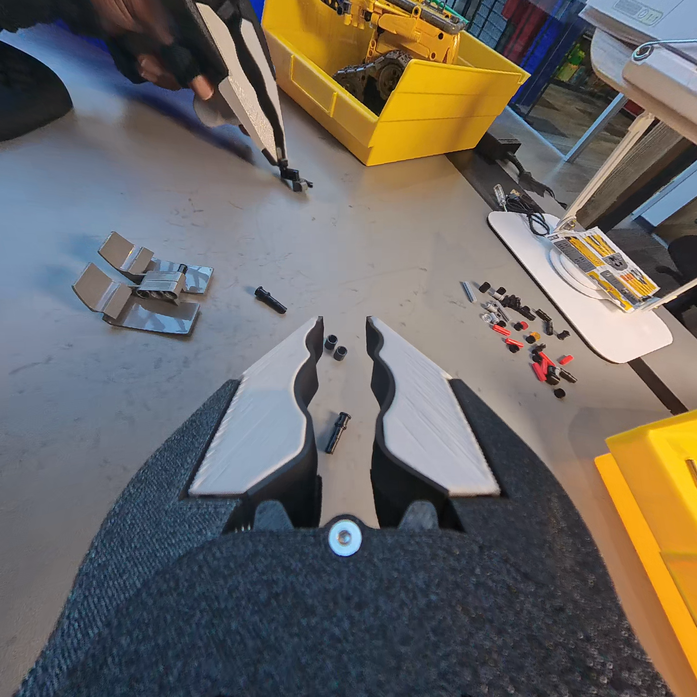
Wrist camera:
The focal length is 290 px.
depth excess of the point at (x=692, y=259) over the point at (x=427, y=21) - 105.5 centimetres
the point at (x=423, y=393) distance to camera - 8.9 centimetres
the point at (x=542, y=384) depth estimate - 24.3 centimetres
